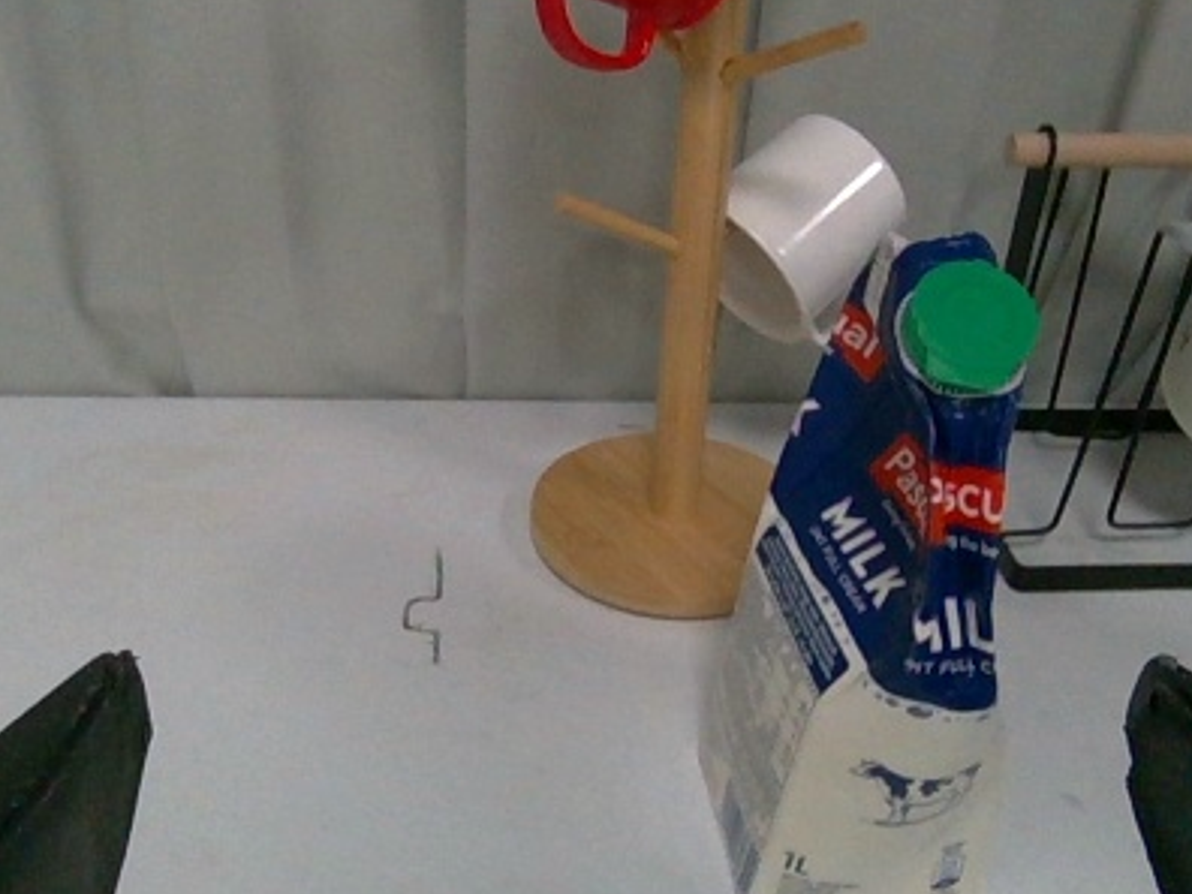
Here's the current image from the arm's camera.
| width of the green cap in scene | 30 mm |
| distance between the wooden mug stand seen at (642, 516) and the green cap seen at (970, 326) | 264 mm |
